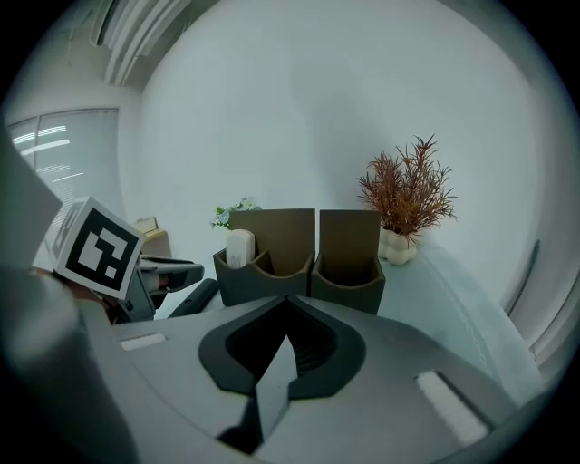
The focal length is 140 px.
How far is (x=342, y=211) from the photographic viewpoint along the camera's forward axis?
0.171 metres

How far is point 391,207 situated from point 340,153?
0.207m

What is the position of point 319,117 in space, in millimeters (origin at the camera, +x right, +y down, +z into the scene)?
(89, -334, 333)

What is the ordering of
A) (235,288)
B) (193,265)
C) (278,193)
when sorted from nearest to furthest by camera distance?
(193,265)
(235,288)
(278,193)

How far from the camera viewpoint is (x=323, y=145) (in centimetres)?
35.7

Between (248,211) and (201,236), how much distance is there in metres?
0.669

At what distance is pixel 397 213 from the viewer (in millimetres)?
246

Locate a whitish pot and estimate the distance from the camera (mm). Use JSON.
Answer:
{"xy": [399, 246], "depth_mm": 268}

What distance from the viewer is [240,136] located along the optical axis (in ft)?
1.448

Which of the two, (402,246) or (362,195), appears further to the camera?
(362,195)

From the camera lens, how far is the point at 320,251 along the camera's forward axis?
191 mm

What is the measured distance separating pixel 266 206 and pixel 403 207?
1.323 feet

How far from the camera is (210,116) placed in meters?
0.466

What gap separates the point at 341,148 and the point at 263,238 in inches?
13.13

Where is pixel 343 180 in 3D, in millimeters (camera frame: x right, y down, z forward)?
(156, -142, 365)

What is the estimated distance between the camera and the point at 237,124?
1.415 feet

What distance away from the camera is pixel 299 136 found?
37.2 centimetres

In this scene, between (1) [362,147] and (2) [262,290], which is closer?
(2) [262,290]
